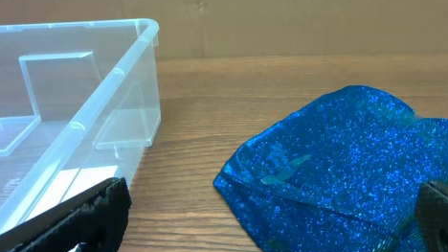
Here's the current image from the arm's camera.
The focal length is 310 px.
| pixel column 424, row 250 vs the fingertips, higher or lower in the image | lower |
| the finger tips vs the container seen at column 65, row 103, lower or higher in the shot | lower |
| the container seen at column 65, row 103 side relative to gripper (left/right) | left |
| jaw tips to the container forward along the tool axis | 30.0 centimetres |
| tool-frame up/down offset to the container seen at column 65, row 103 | down 13.1 centimetres |
